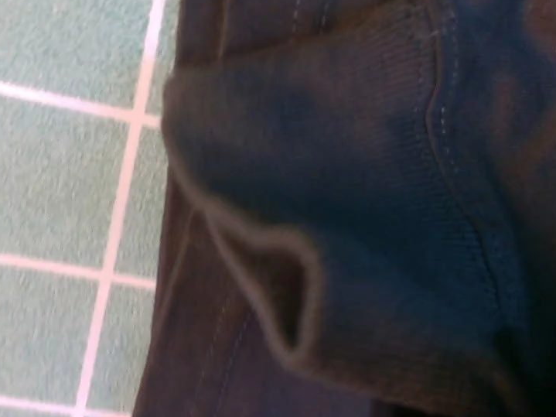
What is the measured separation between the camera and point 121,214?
15.7 centimetres

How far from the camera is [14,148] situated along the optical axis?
148 millimetres

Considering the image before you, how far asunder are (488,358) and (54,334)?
0.338ft

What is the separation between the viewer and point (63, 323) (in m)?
0.165

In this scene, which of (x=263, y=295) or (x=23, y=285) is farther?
(x=23, y=285)

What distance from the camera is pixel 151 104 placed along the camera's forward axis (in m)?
0.150

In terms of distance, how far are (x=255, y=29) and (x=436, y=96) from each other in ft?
0.125

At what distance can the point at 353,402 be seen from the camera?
0.562 feet

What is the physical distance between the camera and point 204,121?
14.0 centimetres

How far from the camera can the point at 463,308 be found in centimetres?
13.8

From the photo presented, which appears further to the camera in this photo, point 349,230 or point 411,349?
point 349,230

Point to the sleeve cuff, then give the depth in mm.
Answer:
(342, 185), 143 mm

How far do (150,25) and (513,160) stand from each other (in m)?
0.080

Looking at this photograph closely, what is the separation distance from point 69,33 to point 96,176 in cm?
3.1

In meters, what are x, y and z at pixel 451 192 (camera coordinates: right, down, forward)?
(0.035, -0.003, 0.147)

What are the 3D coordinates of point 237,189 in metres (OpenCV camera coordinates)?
(-0.008, -0.004, 0.140)

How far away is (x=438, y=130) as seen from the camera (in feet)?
0.475

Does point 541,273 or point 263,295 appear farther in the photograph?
point 541,273
